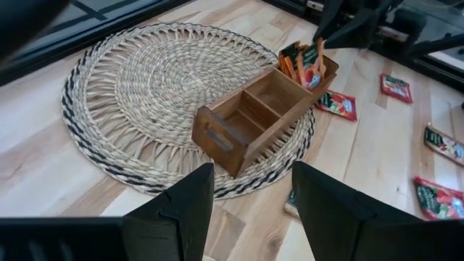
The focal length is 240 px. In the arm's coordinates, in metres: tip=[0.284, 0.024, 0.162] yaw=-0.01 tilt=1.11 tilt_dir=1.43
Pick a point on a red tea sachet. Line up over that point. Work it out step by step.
Red tea sachet: at (440, 199)
Spot straight below the gripper: below the picture
Gap right in the picture ~ 0.325 m
Gap up in the picture ~ 0.094 m
Picture right, in the arm's axes = (cos(yaw), sin(yaw)) = (cos(-0.01), sin(-0.01)) = (1.000, -0.010)
Picture up, in the arm's axes = (-sin(yaw), cos(yaw)) = (0.010, 1.000)
Move = gap right * picture right + gap up * picture up = 0.325 * (1.000, -0.010) + 0.094 * (0.010, 1.000) = (0.326, 0.091) m
Target = tip + move = (0.284, 0.024) + (0.326, 0.091) = (0.610, 0.115) m
Length of the move = sqrt(0.326**2 + 0.091**2) = 0.338 m
Already lined up (within 0.02 m)? 0.338 >= 0.02, so no
